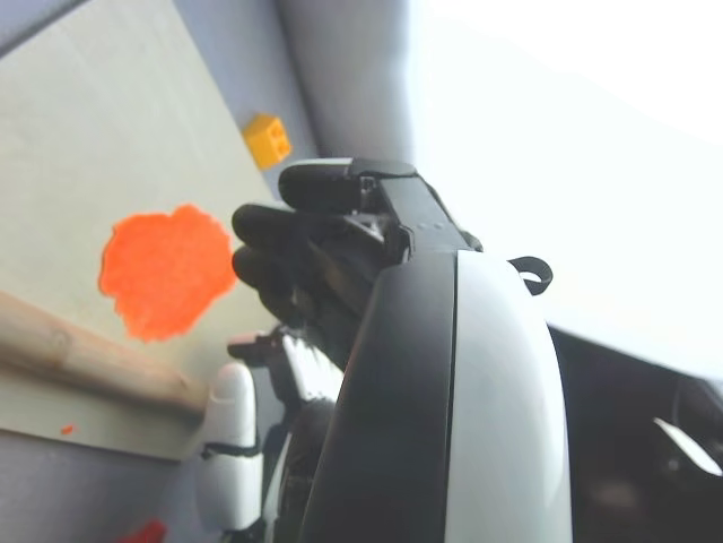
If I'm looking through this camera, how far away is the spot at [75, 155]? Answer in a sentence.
Looking through the camera, the spot at [75, 155] is about 0.175 meters away.
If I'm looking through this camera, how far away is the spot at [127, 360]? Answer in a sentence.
Looking through the camera, the spot at [127, 360] is about 0.214 meters away.
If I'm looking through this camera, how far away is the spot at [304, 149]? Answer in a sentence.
Looking through the camera, the spot at [304, 149] is about 0.363 meters away.
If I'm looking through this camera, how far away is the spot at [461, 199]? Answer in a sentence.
Looking through the camera, the spot at [461, 199] is about 0.385 meters away.
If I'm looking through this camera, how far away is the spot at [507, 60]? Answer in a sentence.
Looking through the camera, the spot at [507, 60] is about 0.256 meters away.
